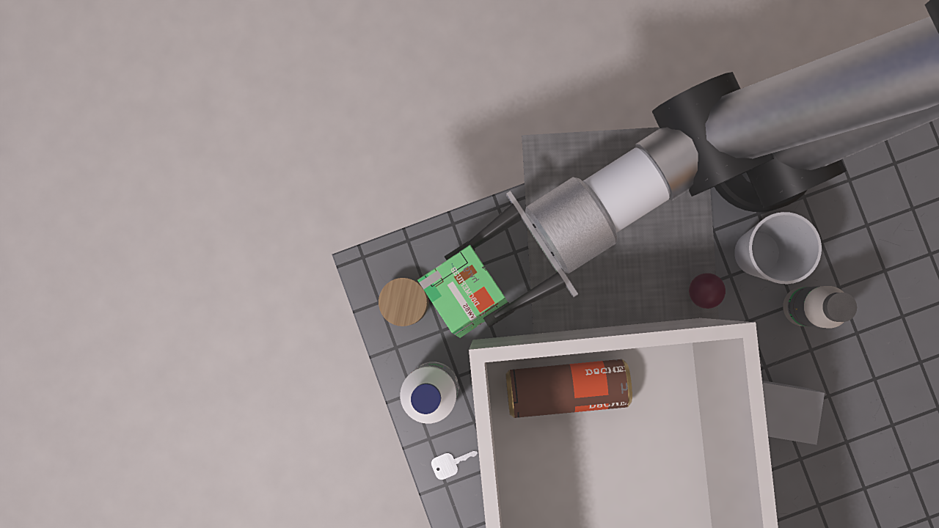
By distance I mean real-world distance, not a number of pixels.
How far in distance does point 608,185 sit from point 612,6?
33.83 inches

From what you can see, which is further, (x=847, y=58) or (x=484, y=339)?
(x=484, y=339)

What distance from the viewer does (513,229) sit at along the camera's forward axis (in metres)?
1.077

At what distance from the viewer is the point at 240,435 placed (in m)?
1.673

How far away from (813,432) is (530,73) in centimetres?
90.1

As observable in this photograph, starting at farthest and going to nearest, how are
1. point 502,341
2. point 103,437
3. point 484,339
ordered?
1. point 103,437
2. point 484,339
3. point 502,341

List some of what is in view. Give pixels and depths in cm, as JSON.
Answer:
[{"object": "cylinder", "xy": [403, 302], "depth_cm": 104.0}]

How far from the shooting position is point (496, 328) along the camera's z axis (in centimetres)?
107.2

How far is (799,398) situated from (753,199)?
0.221 metres

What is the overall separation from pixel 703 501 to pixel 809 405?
0.162 metres

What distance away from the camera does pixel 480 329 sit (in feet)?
3.519

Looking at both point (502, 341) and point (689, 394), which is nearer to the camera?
point (502, 341)

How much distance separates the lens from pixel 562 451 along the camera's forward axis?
1061 mm

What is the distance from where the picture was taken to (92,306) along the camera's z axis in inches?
66.42

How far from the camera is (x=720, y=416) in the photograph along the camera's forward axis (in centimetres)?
96.0

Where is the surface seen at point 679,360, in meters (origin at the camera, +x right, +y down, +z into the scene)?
(0.238, 0.109, 1.062)

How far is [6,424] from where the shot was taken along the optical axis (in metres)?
1.682

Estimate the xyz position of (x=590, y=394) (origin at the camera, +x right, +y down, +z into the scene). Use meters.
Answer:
(0.131, 0.140, 1.011)
